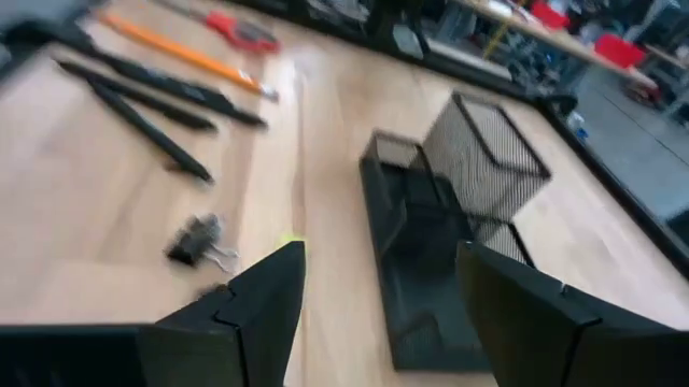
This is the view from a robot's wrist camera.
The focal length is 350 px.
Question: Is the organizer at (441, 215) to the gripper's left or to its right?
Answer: I'd say right.

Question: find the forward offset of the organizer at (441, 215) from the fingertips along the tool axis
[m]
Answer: Around 0.148 m forward.

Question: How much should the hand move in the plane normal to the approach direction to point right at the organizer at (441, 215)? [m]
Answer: You'd move 0.062 m right and 0.052 m down.

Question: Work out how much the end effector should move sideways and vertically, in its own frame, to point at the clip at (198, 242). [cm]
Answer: The gripper should go 10.1 cm left and 4.7 cm down.

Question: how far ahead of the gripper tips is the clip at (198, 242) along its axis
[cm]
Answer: Still 9.4 cm.

